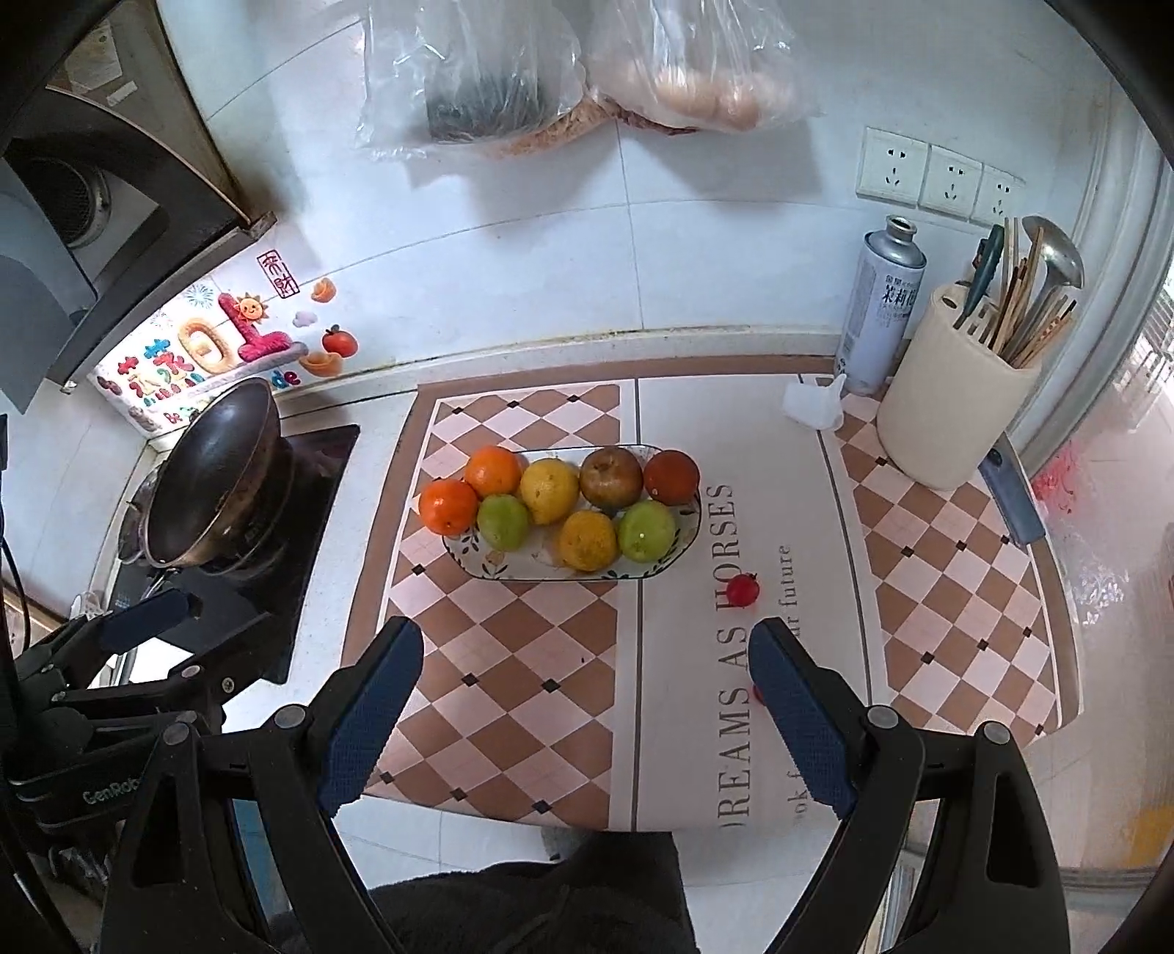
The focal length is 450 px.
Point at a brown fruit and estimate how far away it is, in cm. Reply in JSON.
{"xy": [610, 478], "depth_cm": 43.9}
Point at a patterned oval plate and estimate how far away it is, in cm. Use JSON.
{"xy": [507, 569], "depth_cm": 46.1}
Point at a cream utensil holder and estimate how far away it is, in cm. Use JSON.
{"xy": [954, 410], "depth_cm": 34.2}
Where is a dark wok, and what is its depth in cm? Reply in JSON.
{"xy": [213, 478], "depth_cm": 55.2}
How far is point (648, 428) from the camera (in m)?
0.545
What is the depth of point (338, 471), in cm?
59.9
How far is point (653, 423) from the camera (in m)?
0.547
